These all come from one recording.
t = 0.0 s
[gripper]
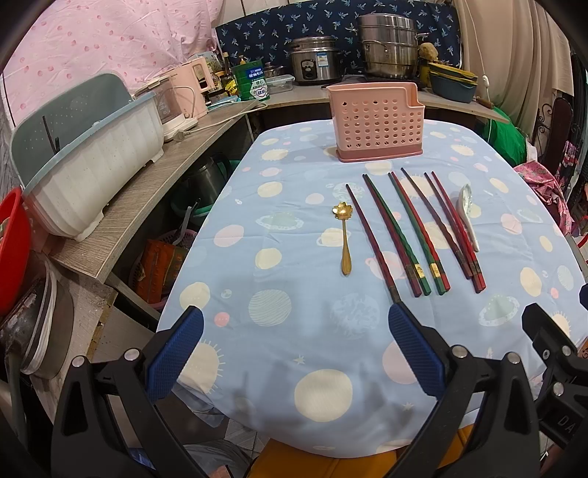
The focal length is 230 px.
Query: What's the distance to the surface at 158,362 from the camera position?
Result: 0.064 m
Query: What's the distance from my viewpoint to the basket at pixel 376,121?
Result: 0.353 m
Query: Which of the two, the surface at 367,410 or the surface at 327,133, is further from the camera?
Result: the surface at 327,133
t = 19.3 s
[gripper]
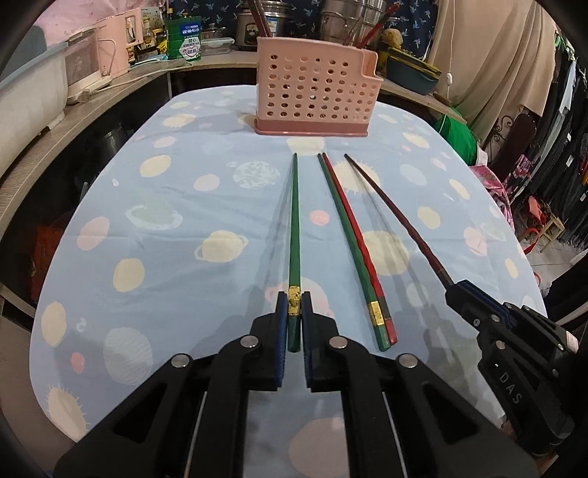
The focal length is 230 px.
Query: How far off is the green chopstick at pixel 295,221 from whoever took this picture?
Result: 0.193 m
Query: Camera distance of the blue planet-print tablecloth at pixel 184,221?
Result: 0.196 m
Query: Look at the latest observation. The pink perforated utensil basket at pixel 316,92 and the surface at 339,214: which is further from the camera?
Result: the pink perforated utensil basket at pixel 316,92
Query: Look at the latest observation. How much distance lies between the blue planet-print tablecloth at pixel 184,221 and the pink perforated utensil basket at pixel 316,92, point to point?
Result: 0.236 m
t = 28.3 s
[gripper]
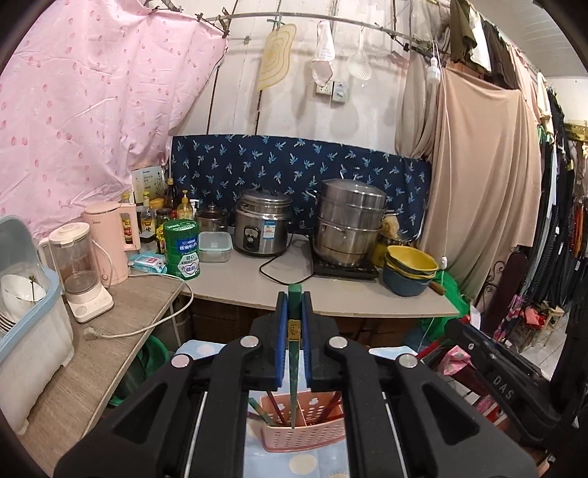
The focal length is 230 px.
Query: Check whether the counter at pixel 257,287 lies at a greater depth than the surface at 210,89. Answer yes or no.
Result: no
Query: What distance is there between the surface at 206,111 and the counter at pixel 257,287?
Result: 1.027 m
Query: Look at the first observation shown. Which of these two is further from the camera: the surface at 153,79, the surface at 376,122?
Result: the surface at 153,79
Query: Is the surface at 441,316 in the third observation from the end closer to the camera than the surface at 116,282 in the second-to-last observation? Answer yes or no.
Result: no
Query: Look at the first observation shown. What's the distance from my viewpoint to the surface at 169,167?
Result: 0.425 m
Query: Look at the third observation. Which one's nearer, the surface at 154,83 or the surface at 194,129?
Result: the surface at 154,83
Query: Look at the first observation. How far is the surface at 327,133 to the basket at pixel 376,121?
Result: 0.201 m
